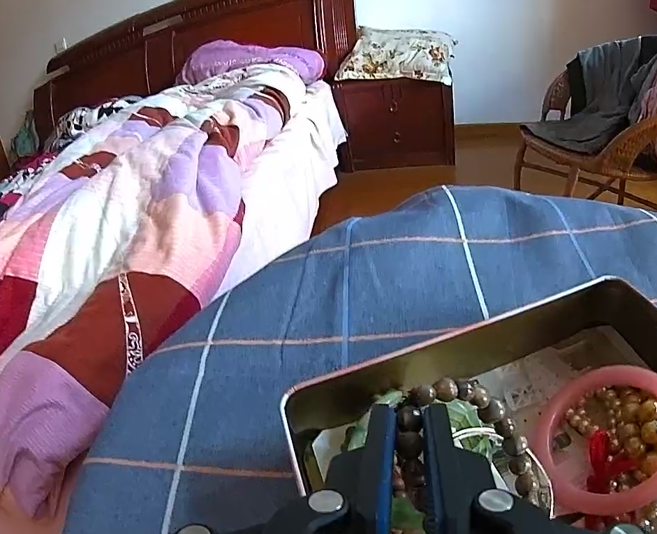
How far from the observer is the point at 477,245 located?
0.314m

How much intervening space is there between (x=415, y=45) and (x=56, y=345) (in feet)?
5.987

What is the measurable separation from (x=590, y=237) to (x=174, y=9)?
7.599ft

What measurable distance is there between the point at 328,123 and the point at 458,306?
61.29 inches

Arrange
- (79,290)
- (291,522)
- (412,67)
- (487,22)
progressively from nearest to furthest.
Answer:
(291,522) → (79,290) → (412,67) → (487,22)

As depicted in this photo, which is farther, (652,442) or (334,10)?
(334,10)

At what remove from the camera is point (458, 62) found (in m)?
1.984

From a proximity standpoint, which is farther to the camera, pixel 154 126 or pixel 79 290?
pixel 154 126

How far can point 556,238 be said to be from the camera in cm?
30.4

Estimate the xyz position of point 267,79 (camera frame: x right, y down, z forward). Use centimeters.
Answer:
(-23.1, -65.4, 139.7)

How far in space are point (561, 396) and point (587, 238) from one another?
0.173 metres

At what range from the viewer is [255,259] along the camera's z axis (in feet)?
2.624

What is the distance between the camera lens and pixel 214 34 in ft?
6.113

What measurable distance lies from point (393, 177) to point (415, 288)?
5.555 feet

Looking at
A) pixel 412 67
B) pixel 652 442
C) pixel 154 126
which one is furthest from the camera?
pixel 412 67

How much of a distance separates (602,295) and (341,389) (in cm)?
15.6

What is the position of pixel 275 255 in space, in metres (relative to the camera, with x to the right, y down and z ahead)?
(-0.116, -0.025, 0.930)

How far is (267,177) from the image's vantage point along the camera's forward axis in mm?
999

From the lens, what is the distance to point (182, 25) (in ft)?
6.142

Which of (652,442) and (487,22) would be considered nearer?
(652,442)

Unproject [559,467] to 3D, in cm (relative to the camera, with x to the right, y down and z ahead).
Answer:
(10.6, 9.4, 16.4)

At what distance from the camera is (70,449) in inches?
13.51

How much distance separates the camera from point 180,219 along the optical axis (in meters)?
0.597
